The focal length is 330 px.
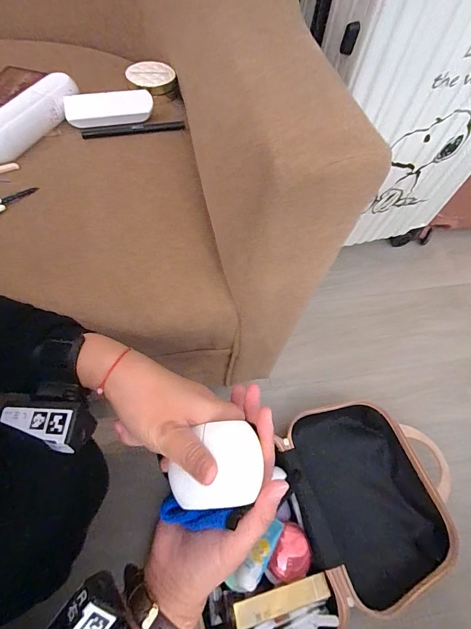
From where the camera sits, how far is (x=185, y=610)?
262 millimetres

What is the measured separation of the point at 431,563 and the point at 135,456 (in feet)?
1.765

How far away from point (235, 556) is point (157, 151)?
447 millimetres

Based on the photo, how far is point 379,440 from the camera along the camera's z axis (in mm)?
692

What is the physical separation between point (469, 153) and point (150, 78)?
2.112 ft

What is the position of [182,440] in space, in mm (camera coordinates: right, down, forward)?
(-40, 92, 249)

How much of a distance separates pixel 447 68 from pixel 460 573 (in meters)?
0.836

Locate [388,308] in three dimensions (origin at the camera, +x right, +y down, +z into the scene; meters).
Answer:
(0.400, -0.020, 0.873)

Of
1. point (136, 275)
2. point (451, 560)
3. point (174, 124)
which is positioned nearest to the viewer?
point (136, 275)

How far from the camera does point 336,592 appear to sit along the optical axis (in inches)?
21.45

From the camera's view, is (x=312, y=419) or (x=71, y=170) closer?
(x=71, y=170)

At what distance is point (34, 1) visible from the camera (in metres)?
0.507

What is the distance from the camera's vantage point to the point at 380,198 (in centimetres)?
70.9

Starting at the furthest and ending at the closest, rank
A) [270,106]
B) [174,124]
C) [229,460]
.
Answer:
1. [174,124]
2. [229,460]
3. [270,106]

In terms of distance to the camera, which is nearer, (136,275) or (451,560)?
(136,275)

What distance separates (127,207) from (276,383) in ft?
1.685

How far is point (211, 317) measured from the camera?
364 millimetres

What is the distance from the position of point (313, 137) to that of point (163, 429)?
0.235 metres

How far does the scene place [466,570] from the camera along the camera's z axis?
627mm

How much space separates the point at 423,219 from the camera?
0.856m

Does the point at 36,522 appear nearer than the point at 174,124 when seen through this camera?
Yes

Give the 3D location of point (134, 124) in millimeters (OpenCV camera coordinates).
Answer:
(-144, -270, 437)

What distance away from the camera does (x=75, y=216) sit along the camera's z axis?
0.369m
